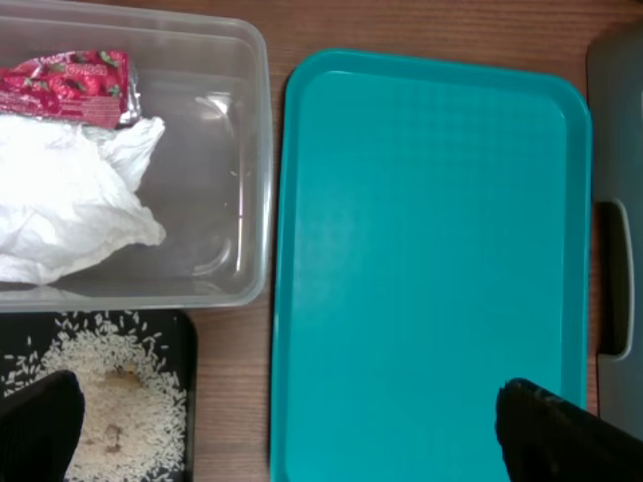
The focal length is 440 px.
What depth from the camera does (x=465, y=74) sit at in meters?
0.421

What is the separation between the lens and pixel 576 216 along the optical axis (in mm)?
445

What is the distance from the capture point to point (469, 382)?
0.420m

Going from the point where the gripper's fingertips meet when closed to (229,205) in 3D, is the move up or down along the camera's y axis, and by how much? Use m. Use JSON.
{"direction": "up", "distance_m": 0.065}

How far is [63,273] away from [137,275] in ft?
0.185

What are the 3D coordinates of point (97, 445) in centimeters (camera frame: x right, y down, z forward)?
(-18.2, 16.6, 33.9)

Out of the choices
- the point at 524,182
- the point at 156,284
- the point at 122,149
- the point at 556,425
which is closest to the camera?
the point at 556,425

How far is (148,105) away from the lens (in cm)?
35.4

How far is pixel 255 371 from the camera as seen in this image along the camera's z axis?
1.233 ft

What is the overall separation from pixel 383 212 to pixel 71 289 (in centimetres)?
27.0

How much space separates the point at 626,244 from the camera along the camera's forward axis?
16.90 inches

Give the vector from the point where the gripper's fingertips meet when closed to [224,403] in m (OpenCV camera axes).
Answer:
(-0.076, 0.106, 0.274)

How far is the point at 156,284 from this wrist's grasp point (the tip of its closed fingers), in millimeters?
286

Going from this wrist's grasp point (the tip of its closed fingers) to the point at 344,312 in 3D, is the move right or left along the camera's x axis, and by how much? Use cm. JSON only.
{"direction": "right", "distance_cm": 2.8}

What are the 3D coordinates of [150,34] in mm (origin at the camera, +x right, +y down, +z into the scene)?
(-115, -139, 284)

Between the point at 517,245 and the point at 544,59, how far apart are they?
0.192 meters

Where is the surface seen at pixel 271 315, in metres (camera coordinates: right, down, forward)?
(-0.045, 0.065, 0.381)

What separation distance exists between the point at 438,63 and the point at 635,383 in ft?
1.142

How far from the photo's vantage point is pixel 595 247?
1.500 feet

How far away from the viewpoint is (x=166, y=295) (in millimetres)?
333

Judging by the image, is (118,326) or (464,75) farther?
(464,75)

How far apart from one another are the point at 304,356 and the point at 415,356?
105 mm

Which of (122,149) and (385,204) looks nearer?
(122,149)

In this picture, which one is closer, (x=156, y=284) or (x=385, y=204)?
(x=156, y=284)

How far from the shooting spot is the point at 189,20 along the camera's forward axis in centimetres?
27.2

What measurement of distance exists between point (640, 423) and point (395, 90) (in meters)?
0.382

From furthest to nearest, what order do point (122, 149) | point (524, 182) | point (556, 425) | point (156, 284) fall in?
point (524, 182), point (156, 284), point (122, 149), point (556, 425)
